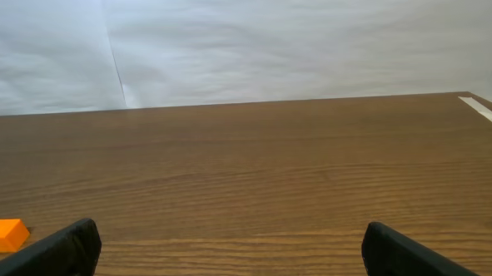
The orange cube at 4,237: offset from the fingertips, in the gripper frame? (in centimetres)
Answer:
In the tool frame, the offset from the fingertips to the orange cube at 4,237 is 24.9 cm to the left, 14.8 cm down and 13.8 cm forward.
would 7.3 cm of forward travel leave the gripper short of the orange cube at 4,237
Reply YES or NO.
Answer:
YES.
